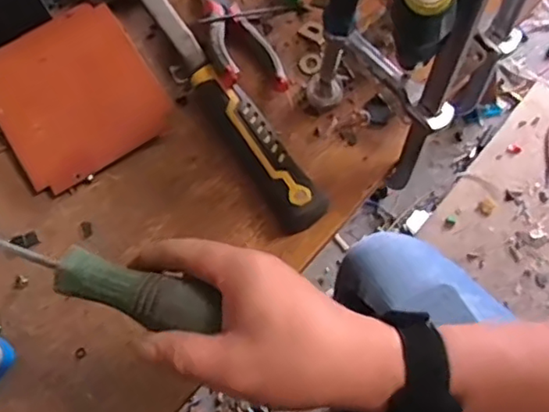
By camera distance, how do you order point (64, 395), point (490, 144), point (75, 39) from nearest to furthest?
point (64, 395)
point (75, 39)
point (490, 144)

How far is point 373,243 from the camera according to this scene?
0.694 metres

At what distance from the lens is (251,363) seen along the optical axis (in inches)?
10.56

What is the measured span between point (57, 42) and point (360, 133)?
0.847ft

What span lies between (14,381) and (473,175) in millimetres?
976

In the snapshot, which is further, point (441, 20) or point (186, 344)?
point (441, 20)

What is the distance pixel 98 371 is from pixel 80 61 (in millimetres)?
250

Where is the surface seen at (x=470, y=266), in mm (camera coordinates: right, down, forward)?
(367, 114, 1105)

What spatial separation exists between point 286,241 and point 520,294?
0.775 meters

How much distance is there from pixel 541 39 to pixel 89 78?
1.137 metres

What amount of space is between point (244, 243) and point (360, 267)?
9.99 inches

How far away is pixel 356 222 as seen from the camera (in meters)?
1.182

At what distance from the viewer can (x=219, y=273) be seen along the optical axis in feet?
0.960

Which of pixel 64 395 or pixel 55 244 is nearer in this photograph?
pixel 64 395

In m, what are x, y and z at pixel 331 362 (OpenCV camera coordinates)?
(0.027, 0.073, 0.271)

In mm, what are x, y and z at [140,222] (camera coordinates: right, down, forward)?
(-103, 14, 461)

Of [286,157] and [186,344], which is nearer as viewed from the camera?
[186,344]

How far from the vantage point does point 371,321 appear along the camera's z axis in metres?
0.294

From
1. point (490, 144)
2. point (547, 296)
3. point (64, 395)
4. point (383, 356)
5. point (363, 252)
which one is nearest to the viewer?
point (383, 356)

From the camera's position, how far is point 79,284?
31.1 cm

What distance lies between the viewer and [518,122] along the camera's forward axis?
4.031ft

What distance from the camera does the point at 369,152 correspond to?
1.574ft

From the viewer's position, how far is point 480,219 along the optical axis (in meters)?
1.135
